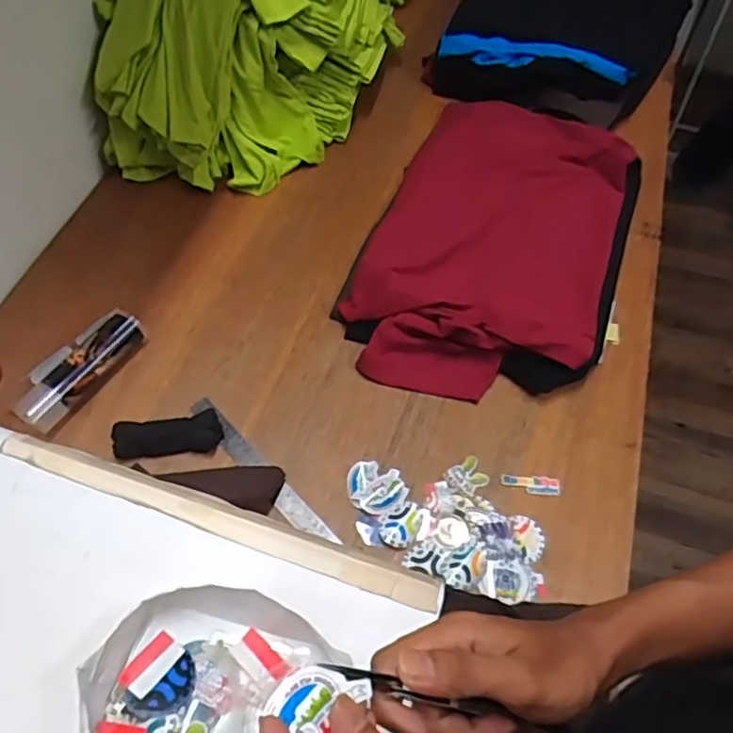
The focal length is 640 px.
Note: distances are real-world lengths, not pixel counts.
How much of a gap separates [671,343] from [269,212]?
1417 mm

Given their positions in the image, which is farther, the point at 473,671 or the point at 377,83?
the point at 377,83

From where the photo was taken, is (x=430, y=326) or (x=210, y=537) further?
(x=430, y=326)

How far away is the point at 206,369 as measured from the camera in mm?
857

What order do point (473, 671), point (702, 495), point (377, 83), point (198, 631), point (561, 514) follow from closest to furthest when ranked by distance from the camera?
point (473, 671)
point (198, 631)
point (561, 514)
point (377, 83)
point (702, 495)

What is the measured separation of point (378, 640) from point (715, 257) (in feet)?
6.72

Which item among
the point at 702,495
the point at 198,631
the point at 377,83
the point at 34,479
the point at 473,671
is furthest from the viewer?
the point at 702,495

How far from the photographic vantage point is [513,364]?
33.67 inches

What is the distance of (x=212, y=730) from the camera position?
1.566 feet

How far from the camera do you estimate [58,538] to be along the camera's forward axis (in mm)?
556

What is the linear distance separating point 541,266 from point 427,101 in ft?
1.58

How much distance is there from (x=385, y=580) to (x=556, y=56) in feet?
3.12

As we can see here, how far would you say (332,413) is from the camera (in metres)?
0.84

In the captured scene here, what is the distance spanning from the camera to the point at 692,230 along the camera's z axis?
2121mm

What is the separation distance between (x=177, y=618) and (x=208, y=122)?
71.9 centimetres

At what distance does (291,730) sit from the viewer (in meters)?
0.29

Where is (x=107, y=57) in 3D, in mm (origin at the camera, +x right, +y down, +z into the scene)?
(-368, -439, 909)

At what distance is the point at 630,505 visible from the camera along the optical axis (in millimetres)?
791

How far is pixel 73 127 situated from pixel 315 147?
37.1 cm

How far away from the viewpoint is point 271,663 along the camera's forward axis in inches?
20.00

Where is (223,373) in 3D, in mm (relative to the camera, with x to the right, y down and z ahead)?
(-190, 9, 853)

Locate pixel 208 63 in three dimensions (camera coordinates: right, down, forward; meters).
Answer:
(-0.226, -0.434, 0.916)

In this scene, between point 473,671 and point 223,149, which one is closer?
point 473,671
